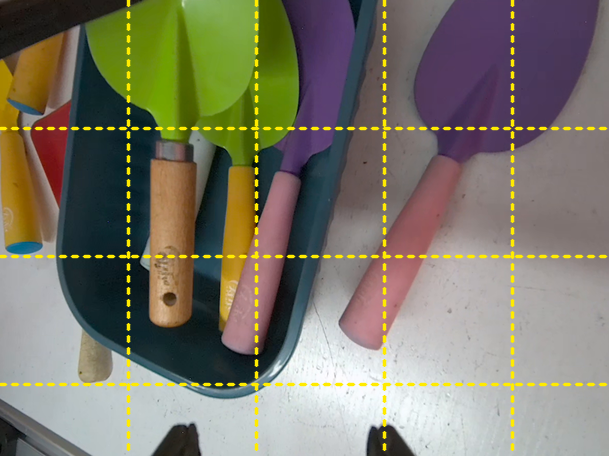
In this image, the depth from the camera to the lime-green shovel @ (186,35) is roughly 16.7 cm.
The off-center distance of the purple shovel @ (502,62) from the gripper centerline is 10.9 cm right.
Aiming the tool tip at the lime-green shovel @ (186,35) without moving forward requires 5.1 cm left and 9.9 cm up.
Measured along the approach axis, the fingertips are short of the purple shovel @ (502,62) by 14.1 cm.
